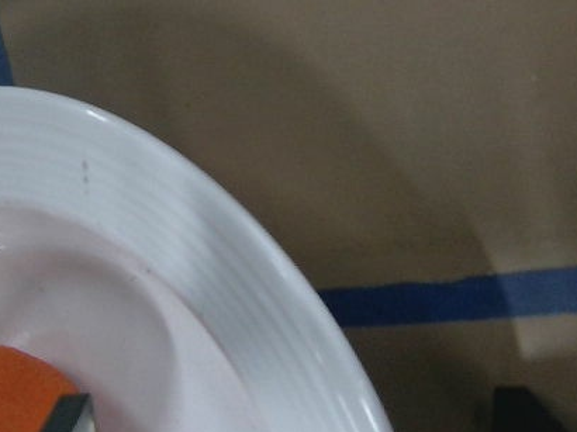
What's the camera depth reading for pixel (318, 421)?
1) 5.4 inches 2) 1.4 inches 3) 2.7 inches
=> 1
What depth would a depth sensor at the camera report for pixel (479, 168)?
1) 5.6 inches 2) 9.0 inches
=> 1
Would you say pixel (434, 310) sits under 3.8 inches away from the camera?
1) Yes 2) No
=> 2
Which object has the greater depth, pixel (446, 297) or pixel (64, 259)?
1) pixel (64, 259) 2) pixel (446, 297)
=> 1
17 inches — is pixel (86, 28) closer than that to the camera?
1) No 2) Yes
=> 2
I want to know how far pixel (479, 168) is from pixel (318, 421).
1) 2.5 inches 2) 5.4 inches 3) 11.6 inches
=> 1
